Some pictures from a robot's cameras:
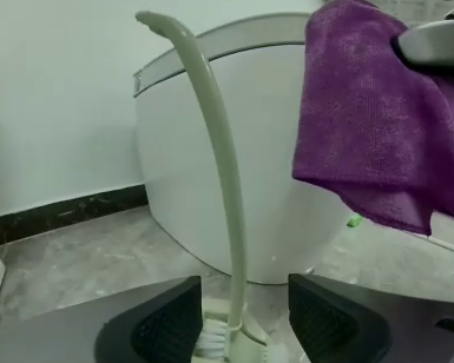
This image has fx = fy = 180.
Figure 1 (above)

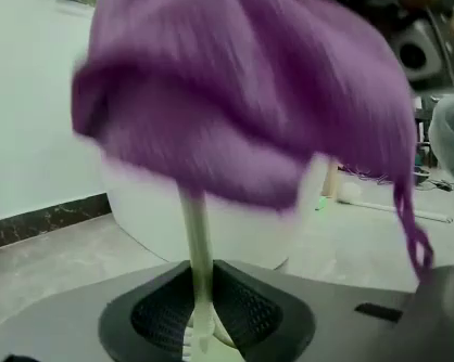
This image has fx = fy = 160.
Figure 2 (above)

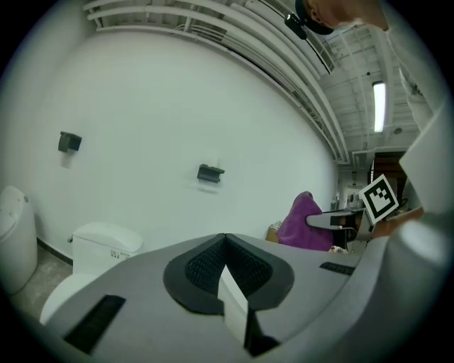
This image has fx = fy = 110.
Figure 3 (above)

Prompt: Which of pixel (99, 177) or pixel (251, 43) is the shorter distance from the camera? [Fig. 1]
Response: Pixel (251, 43)

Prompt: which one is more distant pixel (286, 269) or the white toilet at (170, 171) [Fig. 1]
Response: The white toilet at (170, 171)

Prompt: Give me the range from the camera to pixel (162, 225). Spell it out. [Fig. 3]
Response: Sixty-eight centimetres

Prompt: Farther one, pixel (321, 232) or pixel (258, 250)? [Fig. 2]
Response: Pixel (321, 232)

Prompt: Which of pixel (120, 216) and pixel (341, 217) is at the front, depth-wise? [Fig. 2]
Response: Pixel (120, 216)

